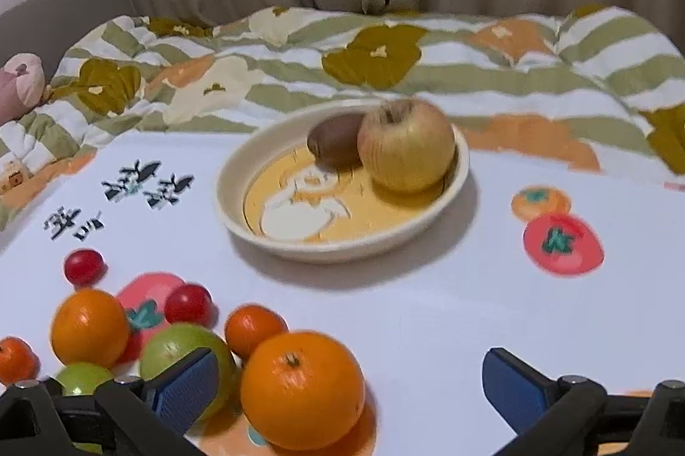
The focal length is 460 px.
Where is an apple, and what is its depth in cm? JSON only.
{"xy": [407, 146], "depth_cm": 30.4}
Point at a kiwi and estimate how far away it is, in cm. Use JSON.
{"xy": [332, 140], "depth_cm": 36.4}
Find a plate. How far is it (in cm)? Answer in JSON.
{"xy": [325, 218], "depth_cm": 34.0}
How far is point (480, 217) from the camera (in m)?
0.32
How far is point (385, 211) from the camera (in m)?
0.34
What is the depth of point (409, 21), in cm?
116.2
